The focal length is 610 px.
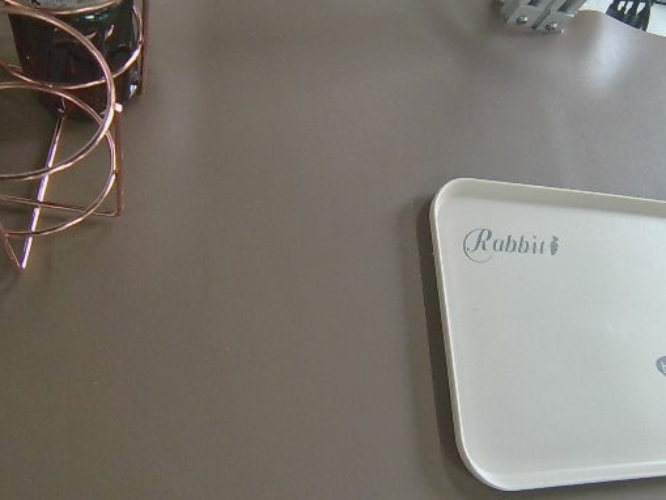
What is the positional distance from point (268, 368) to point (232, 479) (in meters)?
0.066

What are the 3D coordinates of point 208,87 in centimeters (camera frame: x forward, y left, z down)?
(42.6, 8.5, -11.2)

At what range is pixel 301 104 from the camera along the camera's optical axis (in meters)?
0.445

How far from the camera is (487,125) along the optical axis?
1.627 ft

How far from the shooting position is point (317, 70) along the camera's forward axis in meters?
0.461

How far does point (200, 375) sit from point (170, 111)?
0.576ft

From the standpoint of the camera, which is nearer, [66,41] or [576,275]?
[66,41]

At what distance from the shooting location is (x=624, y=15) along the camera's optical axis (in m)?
0.708

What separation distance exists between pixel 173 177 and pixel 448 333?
0.674 feet

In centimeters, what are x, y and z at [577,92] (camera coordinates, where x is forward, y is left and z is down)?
(54.6, -22.2, -14.3)

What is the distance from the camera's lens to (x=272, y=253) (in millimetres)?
396

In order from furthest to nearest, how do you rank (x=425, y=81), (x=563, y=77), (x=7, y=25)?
(x=563, y=77)
(x=425, y=81)
(x=7, y=25)

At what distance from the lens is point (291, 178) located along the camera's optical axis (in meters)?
0.420

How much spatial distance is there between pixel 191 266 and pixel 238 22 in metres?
0.194

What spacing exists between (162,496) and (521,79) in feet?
1.412

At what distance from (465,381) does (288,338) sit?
124 mm

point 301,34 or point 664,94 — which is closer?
point 301,34

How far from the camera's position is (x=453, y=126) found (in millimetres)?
484

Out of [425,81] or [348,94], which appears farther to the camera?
[425,81]

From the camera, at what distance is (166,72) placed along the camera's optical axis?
420mm

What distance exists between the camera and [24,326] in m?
0.335

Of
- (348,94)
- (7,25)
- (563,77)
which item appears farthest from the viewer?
(563,77)

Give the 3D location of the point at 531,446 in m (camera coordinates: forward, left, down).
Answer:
(0.402, -0.134, 0.133)
